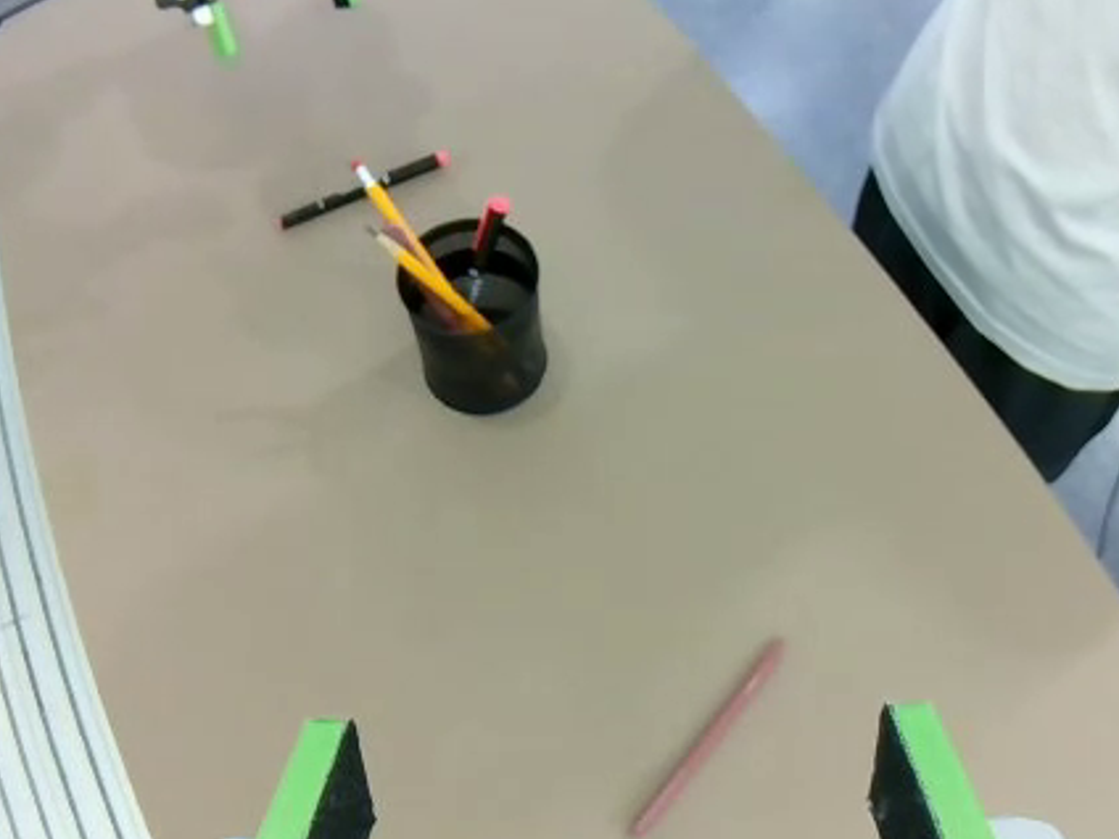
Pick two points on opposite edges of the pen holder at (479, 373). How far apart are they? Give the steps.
True span ≈ 12.0 cm
Opposite edges: (462, 220), (479, 412)
Span in pixels = sqrt((479 - 462)^2 + (412 - 220)^2) = 193 px
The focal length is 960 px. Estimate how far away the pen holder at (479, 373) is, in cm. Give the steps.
Distance = focal length * true span / span in pixels = 960 * 12.0 / 193 = 59.7 cm
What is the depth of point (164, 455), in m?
0.60
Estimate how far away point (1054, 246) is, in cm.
66.6
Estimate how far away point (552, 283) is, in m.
0.65
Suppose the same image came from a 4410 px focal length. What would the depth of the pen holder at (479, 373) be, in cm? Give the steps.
Distance = focal length * true span / span in pixels = 4410 * 12.0 / 193 = 274.2 cm
